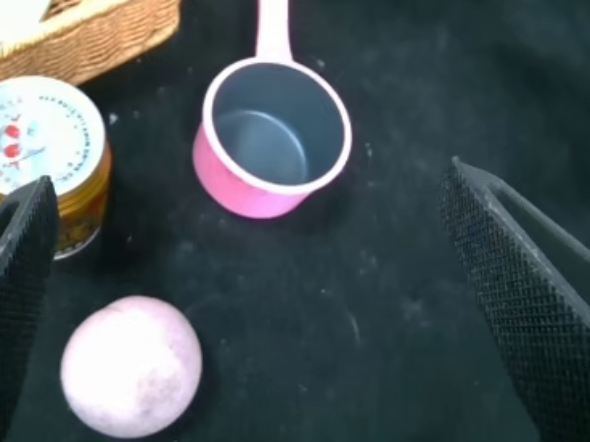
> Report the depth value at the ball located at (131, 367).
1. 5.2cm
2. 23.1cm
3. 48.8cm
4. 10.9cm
2. 23.1cm
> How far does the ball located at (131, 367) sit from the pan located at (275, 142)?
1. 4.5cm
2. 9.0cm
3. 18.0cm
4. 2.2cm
3. 18.0cm
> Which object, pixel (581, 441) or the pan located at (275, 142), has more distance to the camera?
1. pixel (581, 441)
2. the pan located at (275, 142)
2. the pan located at (275, 142)
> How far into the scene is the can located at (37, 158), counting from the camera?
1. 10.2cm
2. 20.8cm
2. 20.8cm
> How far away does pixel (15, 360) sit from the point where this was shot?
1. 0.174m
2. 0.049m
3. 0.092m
3. 0.092m
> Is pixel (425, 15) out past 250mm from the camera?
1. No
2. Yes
2. Yes
